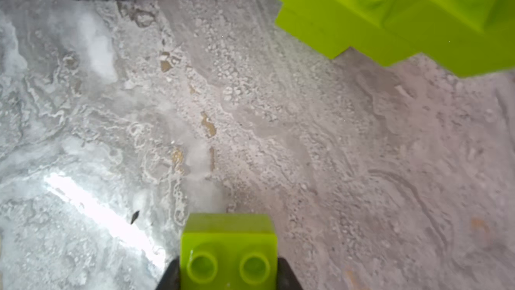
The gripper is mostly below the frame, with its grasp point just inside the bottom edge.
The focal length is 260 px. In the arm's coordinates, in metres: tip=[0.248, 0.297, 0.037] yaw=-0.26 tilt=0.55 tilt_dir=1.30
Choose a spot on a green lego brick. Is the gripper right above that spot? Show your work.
Green lego brick: pixel (228, 244)
Spot straight below the gripper: (226, 274)
Offset right in the image ≈ 0.001 m
Offset up in the image ≈ 0.013 m
Image right, in the arm's axes = (cos(yaw), sin(yaw)) = (cos(-0.26), sin(-0.26)) = (0.966, -0.257)
Image up, in the arm's axes = (-sin(yaw), cos(yaw)) = (0.257, 0.966)
Move = offset right × image right + offset up × image up = 0.001 × (0.966, -0.257) + 0.013 × (0.257, 0.966) = (0.004, 0.012) m
Target = tip + move = (0.248, 0.297) + (0.004, 0.012) = (0.252, 0.309) m
Distance to move = √(0.004² + 0.012²) = 0.013 m
Lined up (within 0.02 m)? 0.013 < 0.02, so yes
